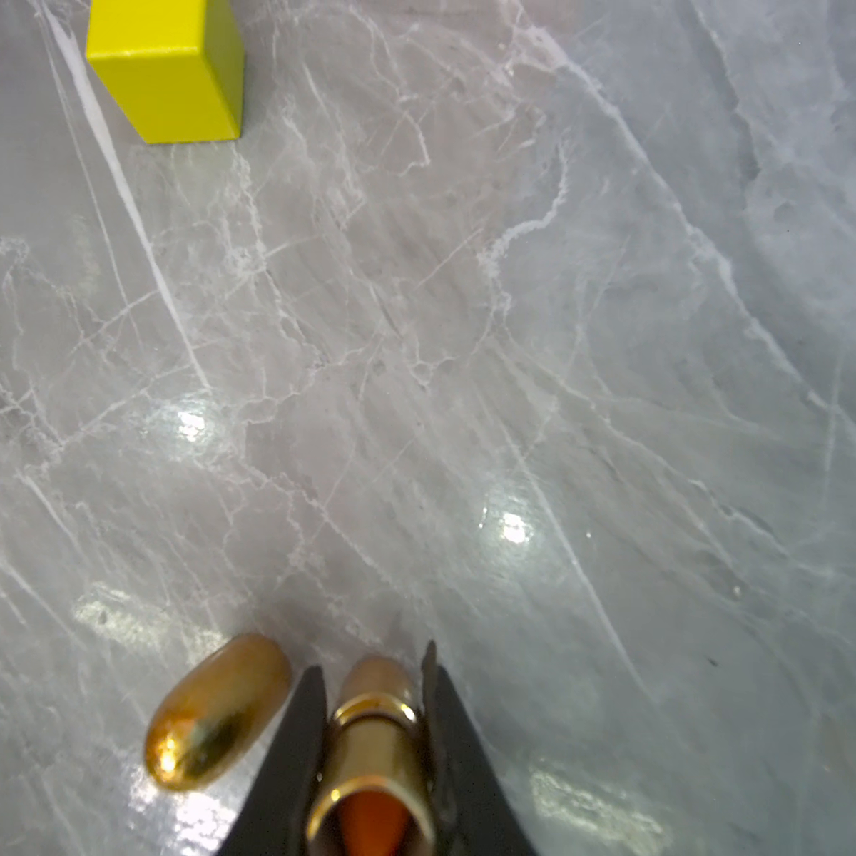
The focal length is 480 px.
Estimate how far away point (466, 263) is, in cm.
13.4
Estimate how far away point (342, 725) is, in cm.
7.8
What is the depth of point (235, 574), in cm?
12.2
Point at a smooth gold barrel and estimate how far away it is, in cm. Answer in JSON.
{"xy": [222, 702], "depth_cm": 9.0}
